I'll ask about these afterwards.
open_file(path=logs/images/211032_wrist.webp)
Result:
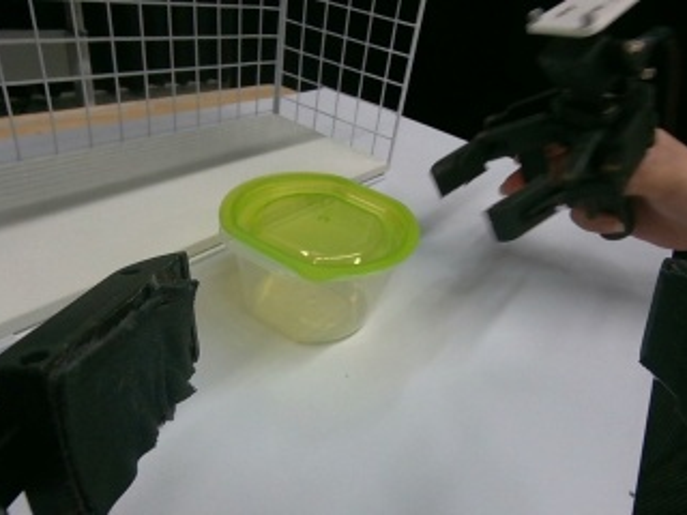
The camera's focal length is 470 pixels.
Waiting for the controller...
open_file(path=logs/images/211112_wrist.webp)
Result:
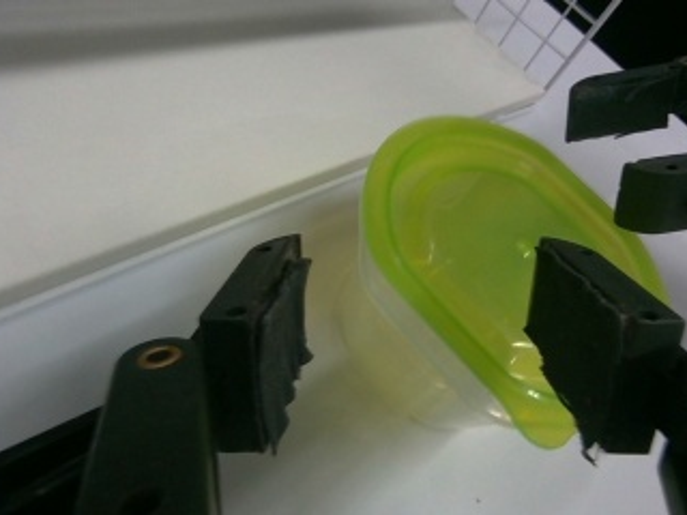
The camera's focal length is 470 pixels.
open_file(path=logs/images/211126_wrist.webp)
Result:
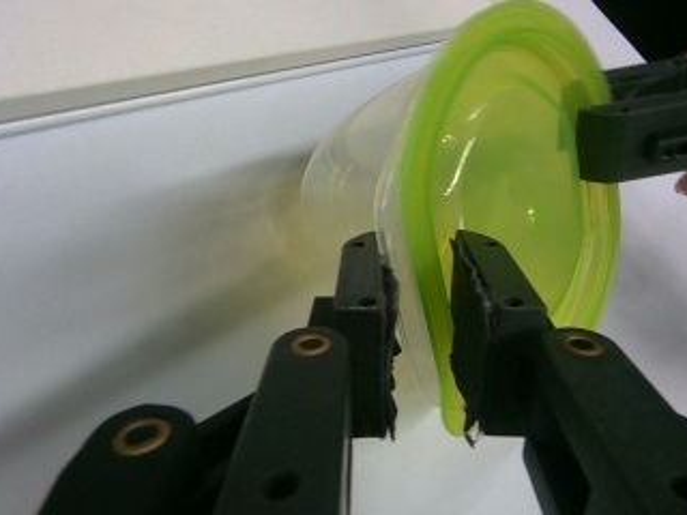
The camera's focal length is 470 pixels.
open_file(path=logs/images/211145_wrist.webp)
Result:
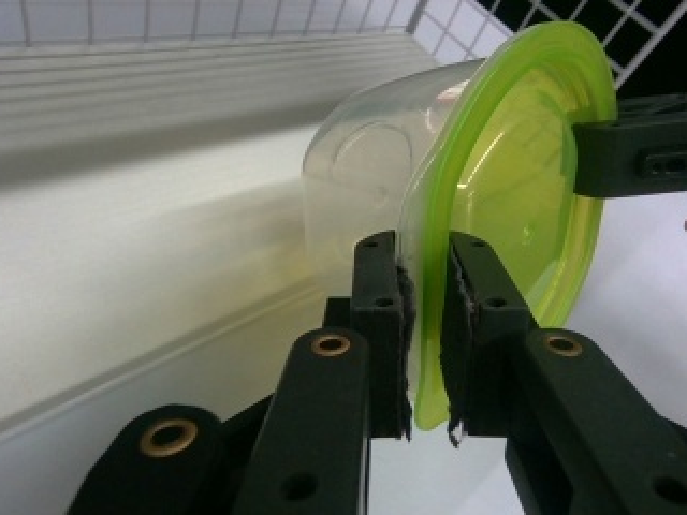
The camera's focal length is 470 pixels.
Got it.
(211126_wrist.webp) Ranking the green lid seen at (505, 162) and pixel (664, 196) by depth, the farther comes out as pixel (664, 196).
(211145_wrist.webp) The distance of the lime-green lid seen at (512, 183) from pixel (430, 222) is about 53mm.
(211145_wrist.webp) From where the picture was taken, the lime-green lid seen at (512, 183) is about 138mm away.
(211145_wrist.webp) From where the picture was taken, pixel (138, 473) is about 52mm away.
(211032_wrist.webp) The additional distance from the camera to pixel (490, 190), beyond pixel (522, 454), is 267mm.
